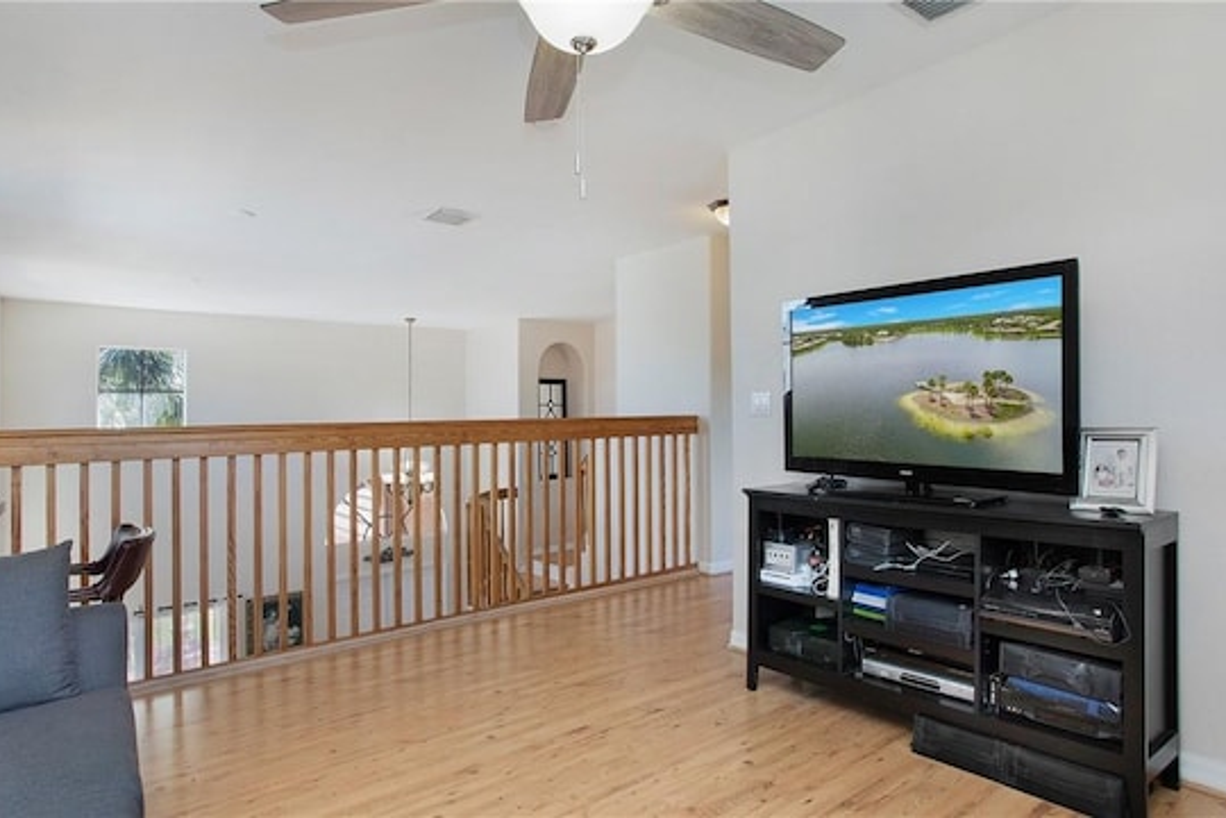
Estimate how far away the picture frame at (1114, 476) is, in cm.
212.1
